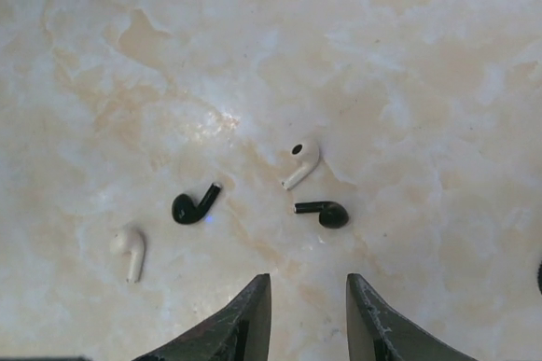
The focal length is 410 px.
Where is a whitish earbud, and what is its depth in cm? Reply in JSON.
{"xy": [129, 240], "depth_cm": 22.6}
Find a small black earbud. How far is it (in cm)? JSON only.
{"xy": [335, 216], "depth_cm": 22.7}
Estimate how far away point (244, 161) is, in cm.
23.8
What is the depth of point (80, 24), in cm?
25.1
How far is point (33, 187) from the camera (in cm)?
24.3
